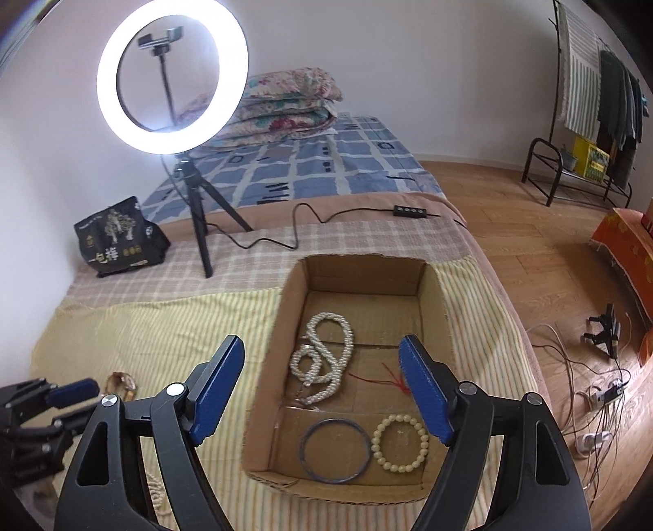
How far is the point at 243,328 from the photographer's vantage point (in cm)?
31.7

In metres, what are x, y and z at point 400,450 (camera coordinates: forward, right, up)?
(0.190, 0.077, -0.173)

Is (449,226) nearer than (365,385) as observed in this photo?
No

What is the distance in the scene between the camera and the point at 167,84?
0.739 ft

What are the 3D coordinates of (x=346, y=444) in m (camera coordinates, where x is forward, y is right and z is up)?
(0.203, 0.024, -0.168)

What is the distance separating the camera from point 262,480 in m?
0.14

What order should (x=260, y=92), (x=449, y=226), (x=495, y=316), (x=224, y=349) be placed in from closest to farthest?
(x=224, y=349) → (x=495, y=316) → (x=449, y=226) → (x=260, y=92)

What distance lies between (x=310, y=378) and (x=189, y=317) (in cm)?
21.2

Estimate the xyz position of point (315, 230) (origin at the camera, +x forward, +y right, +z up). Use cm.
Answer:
(45.5, -1.1, 7.5)

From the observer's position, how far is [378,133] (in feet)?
3.19

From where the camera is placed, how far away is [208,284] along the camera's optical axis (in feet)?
1.26

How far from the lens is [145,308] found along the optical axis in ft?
1.17

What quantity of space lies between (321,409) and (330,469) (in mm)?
66

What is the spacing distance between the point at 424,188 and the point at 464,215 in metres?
0.60

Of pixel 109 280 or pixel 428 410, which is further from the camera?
pixel 109 280

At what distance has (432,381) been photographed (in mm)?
77

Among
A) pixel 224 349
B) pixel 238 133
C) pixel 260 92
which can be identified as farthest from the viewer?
pixel 238 133

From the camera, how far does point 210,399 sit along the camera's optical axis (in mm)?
73

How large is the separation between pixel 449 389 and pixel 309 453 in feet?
0.64

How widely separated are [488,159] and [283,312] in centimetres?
190.4

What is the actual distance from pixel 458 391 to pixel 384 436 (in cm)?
18.2

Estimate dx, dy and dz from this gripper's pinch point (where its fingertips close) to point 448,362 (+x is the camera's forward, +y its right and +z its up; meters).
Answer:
(0.073, 0.117, -0.048)

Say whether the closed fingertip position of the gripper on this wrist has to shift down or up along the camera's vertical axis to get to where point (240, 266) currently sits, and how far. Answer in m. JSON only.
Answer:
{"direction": "up", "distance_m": 0.046}

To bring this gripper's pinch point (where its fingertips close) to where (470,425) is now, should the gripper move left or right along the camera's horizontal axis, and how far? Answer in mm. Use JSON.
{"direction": "right", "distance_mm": 42}

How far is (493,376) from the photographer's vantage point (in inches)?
8.94

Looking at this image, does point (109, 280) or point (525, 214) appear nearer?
point (109, 280)

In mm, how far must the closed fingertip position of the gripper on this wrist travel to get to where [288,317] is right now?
153
